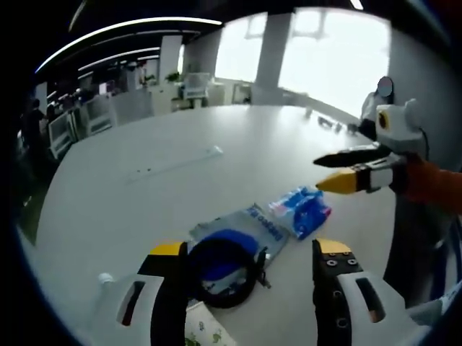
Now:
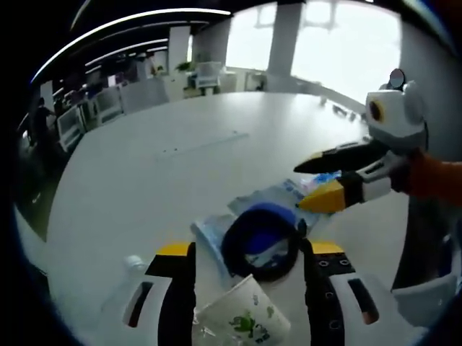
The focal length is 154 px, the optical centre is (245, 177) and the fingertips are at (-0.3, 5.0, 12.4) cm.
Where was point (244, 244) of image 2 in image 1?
[201, 271]
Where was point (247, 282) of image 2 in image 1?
[196, 308]
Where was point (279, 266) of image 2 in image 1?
[236, 294]
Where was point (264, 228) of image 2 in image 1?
[222, 256]
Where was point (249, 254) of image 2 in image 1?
[206, 281]
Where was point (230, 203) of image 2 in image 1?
[192, 229]
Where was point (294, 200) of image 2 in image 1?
[259, 226]
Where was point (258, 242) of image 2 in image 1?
[215, 270]
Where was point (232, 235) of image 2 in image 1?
[189, 262]
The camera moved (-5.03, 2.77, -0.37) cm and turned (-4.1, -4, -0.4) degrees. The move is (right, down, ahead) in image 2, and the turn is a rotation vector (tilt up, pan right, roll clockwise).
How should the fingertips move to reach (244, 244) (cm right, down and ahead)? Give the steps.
Match in image 1: (201, 271)
Lens distortion: too large to triangulate
Estimated depth ≈ 20.6 cm
Right of the camera ≈ -0.2 cm
Down from the camera ≈ 9.6 cm
From the fingertips = (right, down, depth) − fingertips = (-0.2, 9.6, 20.6) − (-0.3, 5.0, 12.4) = (0.1, 4.6, 8.2) cm
Is that point where the fingertips would close? no
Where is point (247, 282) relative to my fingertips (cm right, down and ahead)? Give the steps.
Match in image 1: (196, 308)
Lens distortion: too large to triangulate
Estimated depth ≈ 13.1 cm
Right of the camera ≈ 0.2 cm
Down from the camera ≈ 10.7 cm
From the fingertips = (right, down, depth) − fingertips = (0.2, 10.7, 13.1) − (-0.3, 5.0, 12.4) = (0.5, 5.7, 0.7) cm
Is that point where the fingertips would close? no
